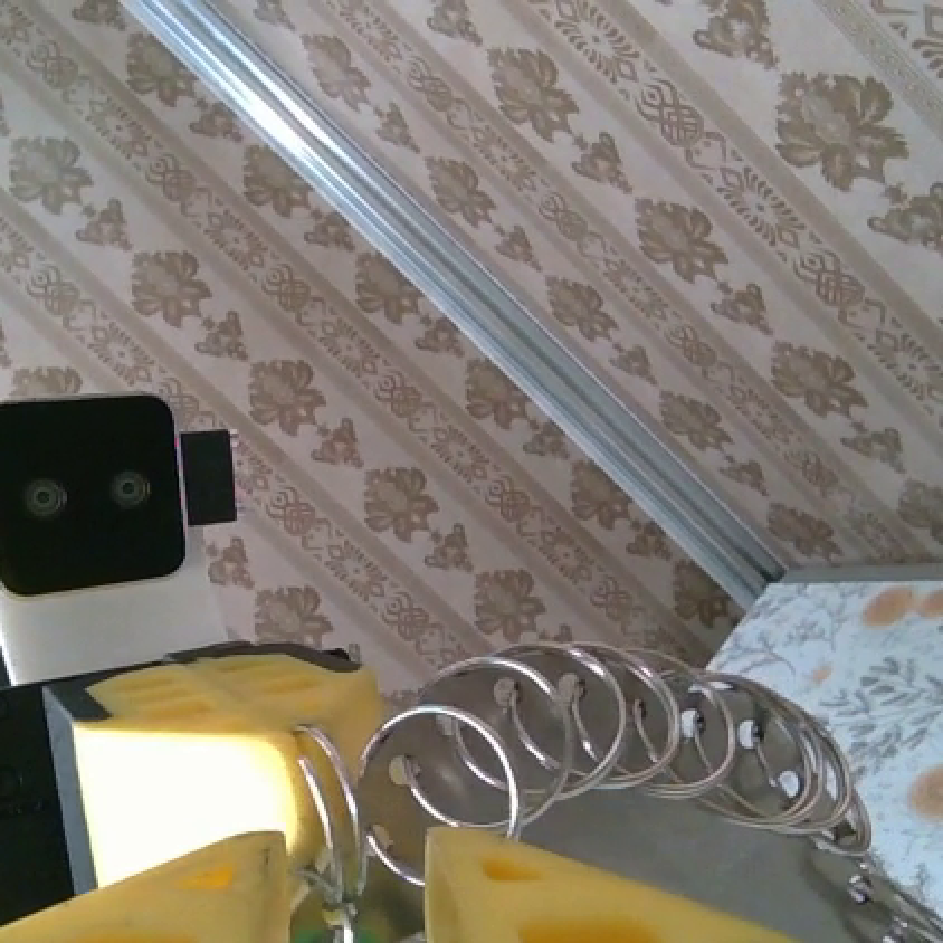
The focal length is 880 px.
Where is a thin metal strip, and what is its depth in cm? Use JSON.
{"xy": [208, 43], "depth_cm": 73.6}
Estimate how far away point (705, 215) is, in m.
0.545
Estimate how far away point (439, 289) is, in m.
0.777
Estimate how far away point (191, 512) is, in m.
0.202
